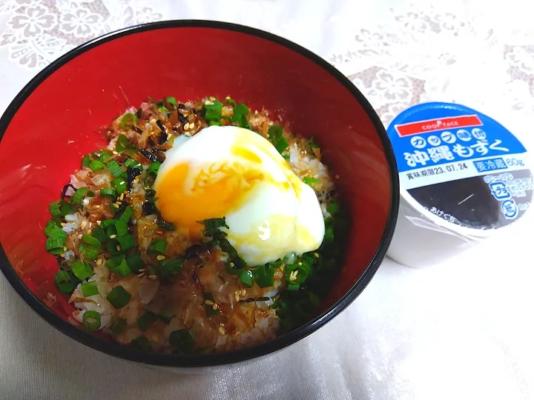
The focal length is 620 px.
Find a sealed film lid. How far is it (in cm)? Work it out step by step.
Location: (458, 172)
Opposite edges: (393, 120), (518, 219)
Apparent size = sqrt((518 - 393)^2 + (219 - 120)^2) = 159 px
True size ≈ 6.8 cm
Distance from the camera = focal length * true size / apparent size = 620 * 6.8 / 159 = 26.5 cm
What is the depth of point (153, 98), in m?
0.290
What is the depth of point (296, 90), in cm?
27.7
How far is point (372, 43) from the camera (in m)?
0.337
